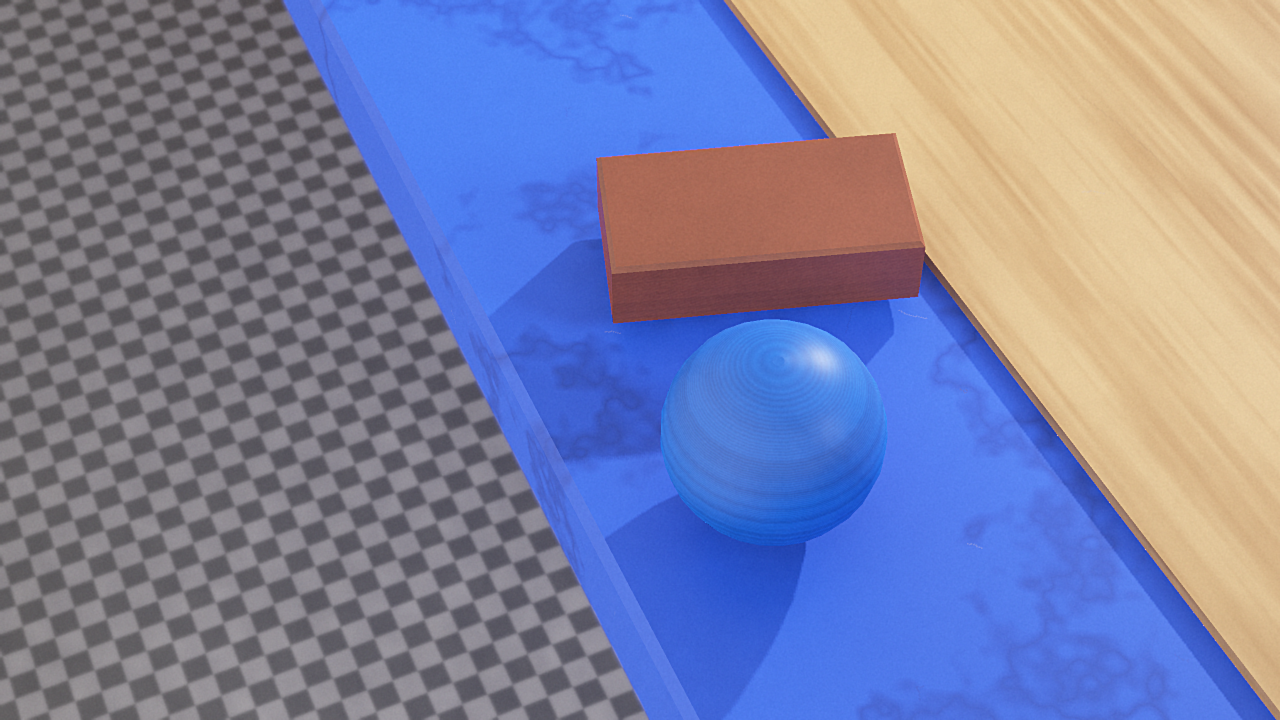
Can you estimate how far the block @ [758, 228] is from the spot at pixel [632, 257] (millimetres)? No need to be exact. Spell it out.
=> Twenty-five millimetres
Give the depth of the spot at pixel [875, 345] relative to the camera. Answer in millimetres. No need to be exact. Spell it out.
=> Four hundred seven millimetres
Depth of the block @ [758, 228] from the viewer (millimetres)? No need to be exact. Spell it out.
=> Four hundred one millimetres
